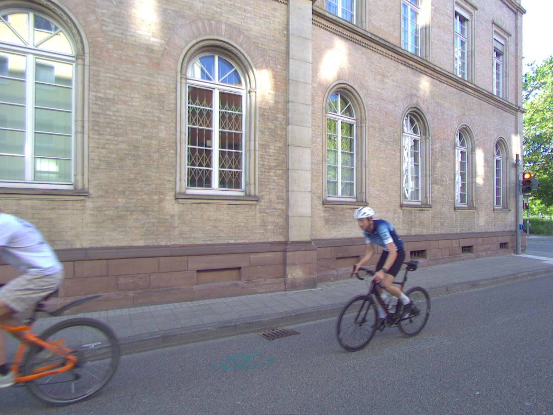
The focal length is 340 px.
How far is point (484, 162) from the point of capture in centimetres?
1274

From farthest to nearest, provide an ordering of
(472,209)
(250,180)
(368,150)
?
(472,209), (368,150), (250,180)

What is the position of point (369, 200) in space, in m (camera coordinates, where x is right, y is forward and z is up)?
(2.44, 8.82, 0.17)

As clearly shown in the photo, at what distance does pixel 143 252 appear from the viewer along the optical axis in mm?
5659

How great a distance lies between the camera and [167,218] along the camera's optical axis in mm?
5970

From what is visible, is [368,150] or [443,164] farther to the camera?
[443,164]

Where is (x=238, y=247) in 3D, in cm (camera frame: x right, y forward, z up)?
(-72, 648, -72)

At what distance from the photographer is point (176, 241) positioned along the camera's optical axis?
6.03 m

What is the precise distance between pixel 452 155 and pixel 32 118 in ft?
37.4

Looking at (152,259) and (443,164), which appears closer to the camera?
(152,259)

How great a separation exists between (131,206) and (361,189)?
18.0 ft

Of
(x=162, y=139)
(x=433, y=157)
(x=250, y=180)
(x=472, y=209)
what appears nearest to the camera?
(x=162, y=139)

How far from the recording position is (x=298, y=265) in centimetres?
683

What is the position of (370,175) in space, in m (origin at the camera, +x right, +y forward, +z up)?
(2.47, 8.85, 0.80)

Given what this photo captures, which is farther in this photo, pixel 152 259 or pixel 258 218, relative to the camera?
pixel 258 218

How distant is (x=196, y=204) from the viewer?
6.19m

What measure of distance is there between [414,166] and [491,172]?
540cm

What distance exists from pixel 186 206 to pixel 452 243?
29.8ft

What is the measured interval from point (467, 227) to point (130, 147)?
36.9 feet

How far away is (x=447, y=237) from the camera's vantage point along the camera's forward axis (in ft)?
35.9

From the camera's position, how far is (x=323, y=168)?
7.89 m

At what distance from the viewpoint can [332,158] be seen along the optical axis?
8551 mm

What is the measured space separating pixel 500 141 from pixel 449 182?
4.66m
